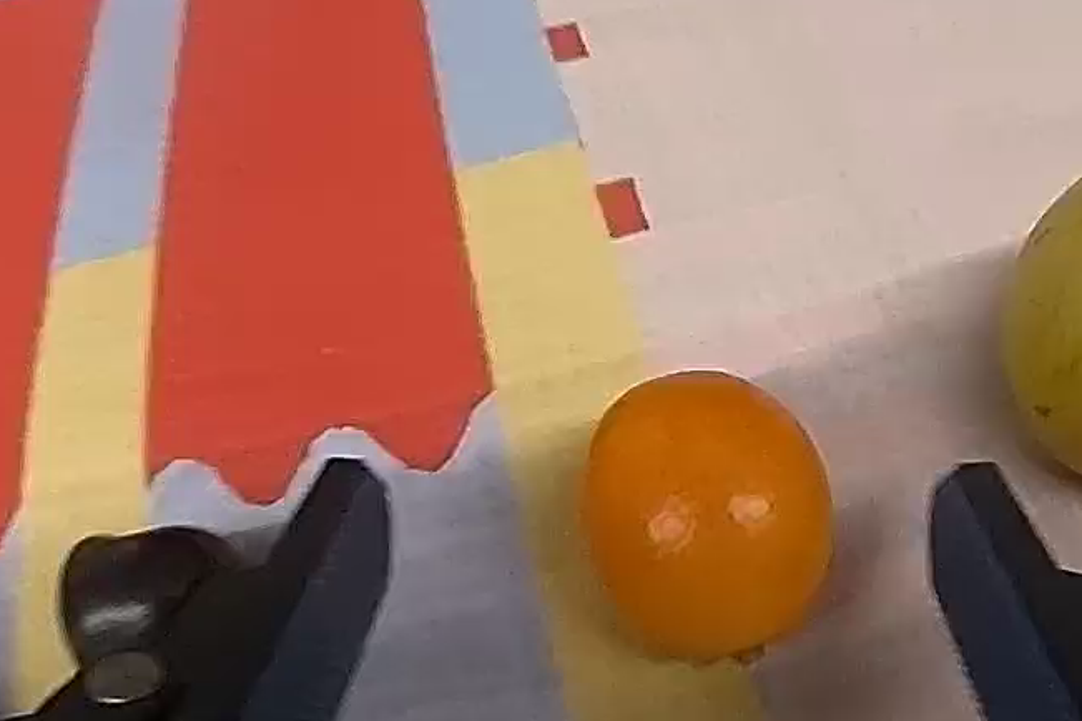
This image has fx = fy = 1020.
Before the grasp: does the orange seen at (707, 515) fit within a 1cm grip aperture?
no
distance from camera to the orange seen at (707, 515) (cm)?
The orange seen at (707, 515) sits about 11.7cm away.
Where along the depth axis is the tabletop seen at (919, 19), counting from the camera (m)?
Close to 0.219m.
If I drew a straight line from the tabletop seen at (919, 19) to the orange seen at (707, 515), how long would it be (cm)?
Looks like 14.0cm.
